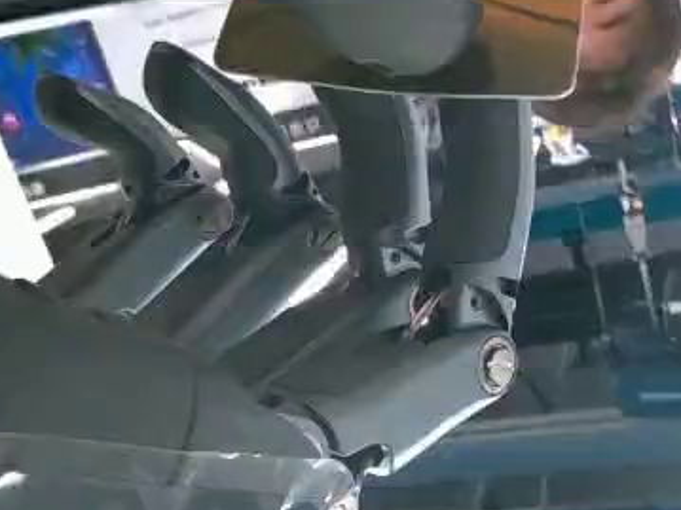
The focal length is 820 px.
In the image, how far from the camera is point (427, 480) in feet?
9.106

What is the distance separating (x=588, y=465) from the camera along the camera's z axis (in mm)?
2524

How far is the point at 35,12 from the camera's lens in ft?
4.266

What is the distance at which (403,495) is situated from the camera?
9.246 ft
